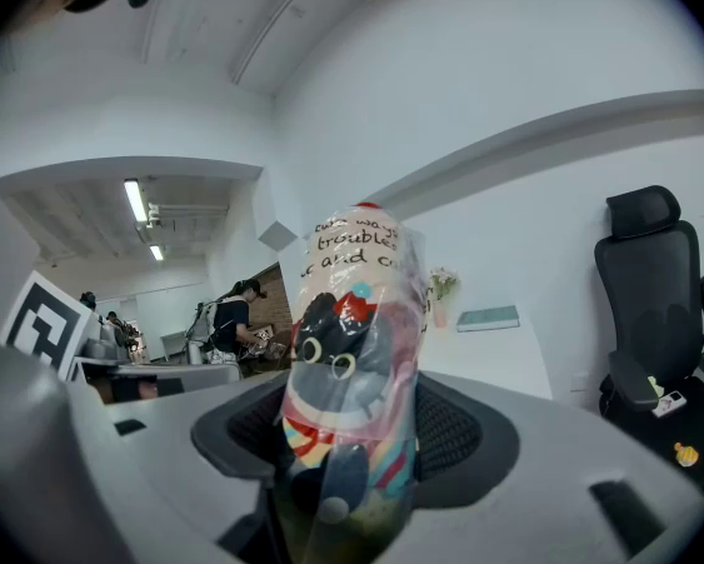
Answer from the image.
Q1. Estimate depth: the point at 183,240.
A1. 4079mm.

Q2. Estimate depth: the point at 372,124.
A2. 811mm.

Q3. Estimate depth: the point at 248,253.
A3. 2411mm.

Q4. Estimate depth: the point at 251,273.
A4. 2398mm.

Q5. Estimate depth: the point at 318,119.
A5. 1049mm.

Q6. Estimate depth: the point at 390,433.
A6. 62mm.

